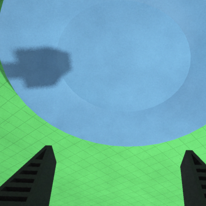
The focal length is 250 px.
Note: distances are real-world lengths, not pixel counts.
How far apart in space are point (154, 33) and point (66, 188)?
0.277m

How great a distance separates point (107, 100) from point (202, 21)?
0.107 m

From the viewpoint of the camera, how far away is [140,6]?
6.53 inches

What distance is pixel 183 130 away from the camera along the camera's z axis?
0.233 m

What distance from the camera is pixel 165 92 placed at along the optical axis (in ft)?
0.710

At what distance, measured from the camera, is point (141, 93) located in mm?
220

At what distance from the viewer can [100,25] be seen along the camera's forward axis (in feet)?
0.587

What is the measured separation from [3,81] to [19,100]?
0.025m

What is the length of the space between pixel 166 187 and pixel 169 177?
0.097ft

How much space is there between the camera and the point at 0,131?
28.9 cm

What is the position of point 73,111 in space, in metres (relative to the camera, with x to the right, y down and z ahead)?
(-0.027, 0.008, 0.237)

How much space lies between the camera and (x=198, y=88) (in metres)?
0.202

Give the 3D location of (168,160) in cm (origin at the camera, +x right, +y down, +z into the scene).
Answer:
(7.9, 6.9, 29.5)

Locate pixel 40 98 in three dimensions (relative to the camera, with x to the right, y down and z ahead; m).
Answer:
(-0.055, -0.004, 0.226)

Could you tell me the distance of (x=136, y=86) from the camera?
0.215 metres

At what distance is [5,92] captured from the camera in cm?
24.3
